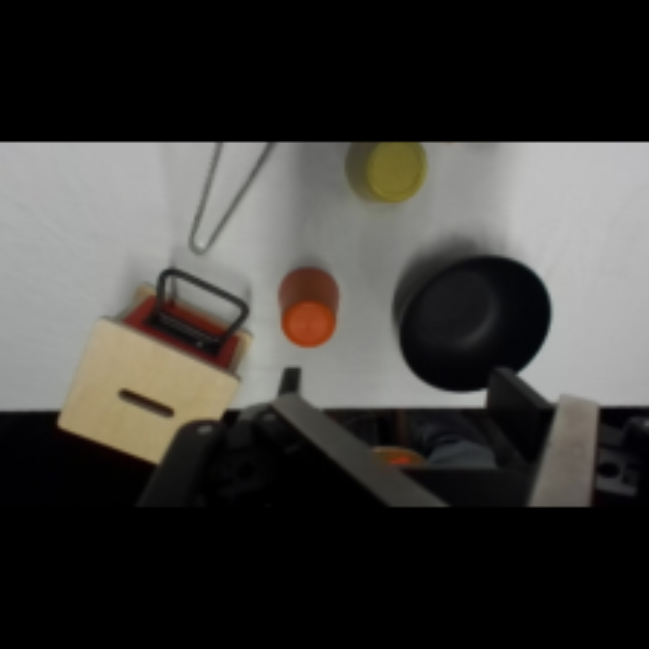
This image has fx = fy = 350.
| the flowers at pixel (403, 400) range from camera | Flowers not visible |
| point (178, 288) z-depth | 44.1 centimeters |
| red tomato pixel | Not in frame |
| depth of point (53, 259) | 42.2 centimeters |
| pixel of the orange cup | (308, 308) |
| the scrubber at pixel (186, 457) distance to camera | Not in view |
| the yellow cup at pixel (386, 169) depth estimate | 31.4 centimeters |
